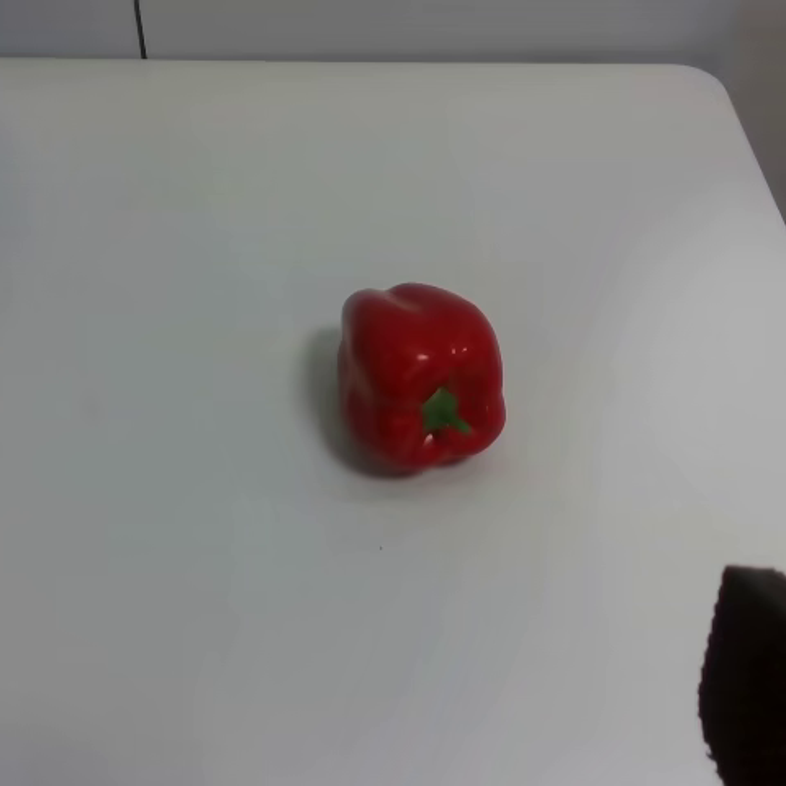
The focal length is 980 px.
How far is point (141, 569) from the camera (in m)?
0.423
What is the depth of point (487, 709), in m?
0.383
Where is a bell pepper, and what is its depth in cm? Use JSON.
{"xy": [421, 367], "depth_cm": 41.8}
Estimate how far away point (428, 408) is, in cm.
42.8
